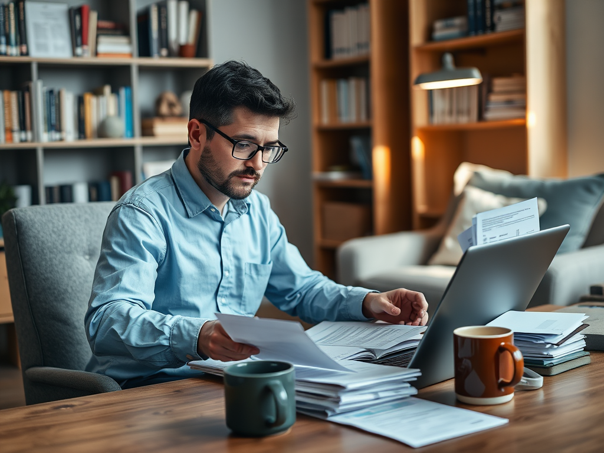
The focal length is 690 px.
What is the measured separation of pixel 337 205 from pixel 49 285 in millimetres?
3034

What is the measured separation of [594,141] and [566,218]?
2.53 feet

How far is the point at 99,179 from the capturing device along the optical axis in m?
4.08

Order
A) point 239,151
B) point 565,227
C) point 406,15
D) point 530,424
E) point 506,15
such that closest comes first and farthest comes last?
point 530,424
point 565,227
point 239,151
point 506,15
point 406,15

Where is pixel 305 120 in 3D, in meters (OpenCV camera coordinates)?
(0.03, -0.76, 4.93)

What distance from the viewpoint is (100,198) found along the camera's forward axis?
12.7 feet

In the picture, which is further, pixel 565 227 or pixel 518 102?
pixel 518 102

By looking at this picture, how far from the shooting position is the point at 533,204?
116 cm

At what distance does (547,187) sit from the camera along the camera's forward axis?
3.12 meters

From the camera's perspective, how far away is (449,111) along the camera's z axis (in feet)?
12.6

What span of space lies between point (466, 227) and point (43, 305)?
7.09 feet

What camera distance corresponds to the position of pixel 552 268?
8.48 ft

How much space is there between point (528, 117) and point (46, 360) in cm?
259

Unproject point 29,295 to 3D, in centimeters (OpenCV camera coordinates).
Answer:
(-60, 15, 150)

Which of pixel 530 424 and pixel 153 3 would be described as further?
pixel 153 3

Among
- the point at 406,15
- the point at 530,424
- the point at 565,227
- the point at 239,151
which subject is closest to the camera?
the point at 530,424

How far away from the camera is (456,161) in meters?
4.16

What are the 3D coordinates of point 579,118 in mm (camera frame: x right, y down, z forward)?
(1443, -560, 3576)

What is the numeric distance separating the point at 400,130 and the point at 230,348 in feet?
11.1

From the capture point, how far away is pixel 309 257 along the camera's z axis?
498 centimetres

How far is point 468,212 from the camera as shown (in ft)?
10.7

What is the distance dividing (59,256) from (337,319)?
2.09 ft

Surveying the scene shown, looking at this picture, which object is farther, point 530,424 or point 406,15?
point 406,15
